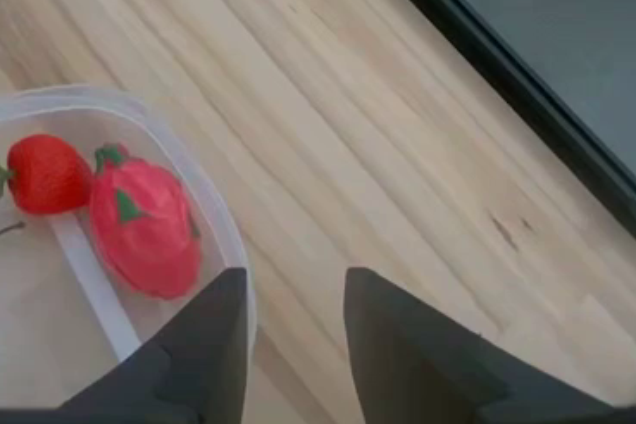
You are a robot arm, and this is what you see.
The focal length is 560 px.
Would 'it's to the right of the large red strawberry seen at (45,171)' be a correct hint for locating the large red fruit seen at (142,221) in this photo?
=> yes
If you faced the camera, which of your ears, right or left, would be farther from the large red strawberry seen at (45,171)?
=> left
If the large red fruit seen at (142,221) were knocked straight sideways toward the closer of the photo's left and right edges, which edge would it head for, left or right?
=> left
